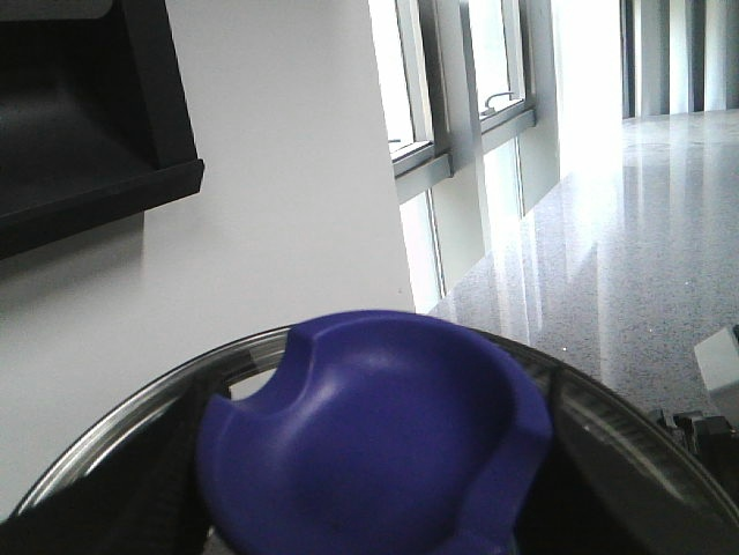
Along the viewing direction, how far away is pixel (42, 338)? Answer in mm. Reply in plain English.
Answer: From the lens, pixel (42, 338) is about 390 mm away.
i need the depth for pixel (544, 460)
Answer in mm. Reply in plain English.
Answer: In camera coordinates, pixel (544, 460) has a depth of 85 mm.
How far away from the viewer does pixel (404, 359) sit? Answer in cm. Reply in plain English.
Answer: Measured from the camera, pixel (404, 359) is 10.5 cm away.
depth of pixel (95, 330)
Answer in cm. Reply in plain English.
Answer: The camera sees pixel (95, 330) at a depth of 42.2 cm.
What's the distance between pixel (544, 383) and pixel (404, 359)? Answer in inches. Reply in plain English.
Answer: A straight line from pixel (544, 383) to pixel (404, 359) would be 3.6 in long.
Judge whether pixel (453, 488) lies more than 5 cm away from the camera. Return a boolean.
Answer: true
